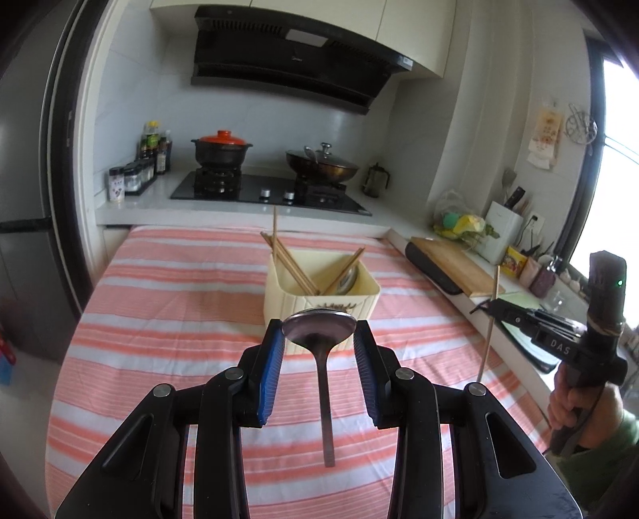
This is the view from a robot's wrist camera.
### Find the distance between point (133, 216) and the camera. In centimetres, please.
Around 57.6 centimetres.

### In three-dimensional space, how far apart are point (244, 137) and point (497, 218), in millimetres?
They're about 1231 millimetres apart.

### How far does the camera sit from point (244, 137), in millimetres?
Roughly 1069 millimetres from the viewpoint.

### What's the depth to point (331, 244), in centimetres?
Looks like 77.4 centimetres.

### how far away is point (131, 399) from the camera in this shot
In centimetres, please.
Depth: 22.4 centimetres.

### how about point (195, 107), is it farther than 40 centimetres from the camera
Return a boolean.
true

